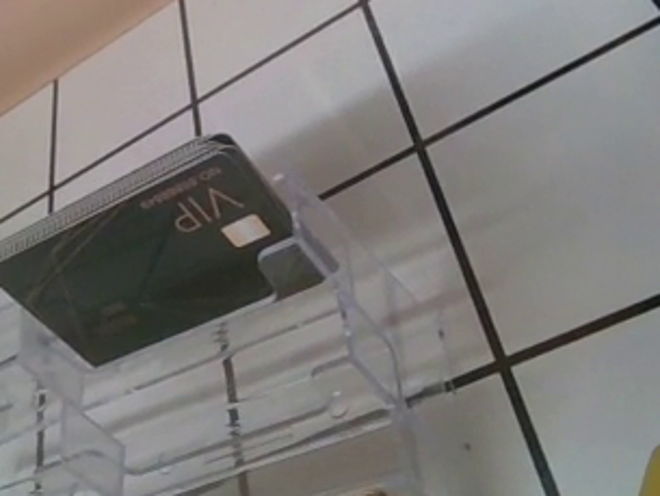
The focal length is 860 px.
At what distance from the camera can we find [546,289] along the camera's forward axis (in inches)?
11.42

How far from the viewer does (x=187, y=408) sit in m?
0.337

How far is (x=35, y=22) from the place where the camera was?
0.511 meters

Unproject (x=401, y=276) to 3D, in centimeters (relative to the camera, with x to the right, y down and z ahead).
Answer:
(2.5, 1.0, 31.9)

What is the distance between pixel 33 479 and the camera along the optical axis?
1.167 ft

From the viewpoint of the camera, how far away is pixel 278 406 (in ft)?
1.039

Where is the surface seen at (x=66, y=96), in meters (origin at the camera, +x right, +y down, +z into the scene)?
(-0.162, -0.093, 0.503)

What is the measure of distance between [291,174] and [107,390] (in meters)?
0.123

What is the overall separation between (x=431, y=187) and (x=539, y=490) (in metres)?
0.119

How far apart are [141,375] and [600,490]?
0.606 feet

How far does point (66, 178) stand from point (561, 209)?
274 mm

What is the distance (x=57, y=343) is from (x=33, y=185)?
22.8 centimetres

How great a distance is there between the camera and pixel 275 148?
0.386 metres

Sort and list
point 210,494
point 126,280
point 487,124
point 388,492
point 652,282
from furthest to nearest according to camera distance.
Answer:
point 487,124 > point 210,494 > point 652,282 > point 126,280 > point 388,492

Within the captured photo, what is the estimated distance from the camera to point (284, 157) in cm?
38.1

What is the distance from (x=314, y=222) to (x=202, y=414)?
129mm

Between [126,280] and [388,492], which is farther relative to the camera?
[126,280]

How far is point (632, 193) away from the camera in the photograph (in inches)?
11.46

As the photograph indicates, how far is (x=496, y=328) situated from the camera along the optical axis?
29.2 centimetres

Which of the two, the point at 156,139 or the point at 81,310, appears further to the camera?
the point at 156,139

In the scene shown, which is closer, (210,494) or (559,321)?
(559,321)

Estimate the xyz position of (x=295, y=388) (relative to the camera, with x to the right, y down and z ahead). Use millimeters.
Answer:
(-14, 51, 318)

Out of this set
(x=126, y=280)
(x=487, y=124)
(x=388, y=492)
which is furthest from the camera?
(x=487, y=124)
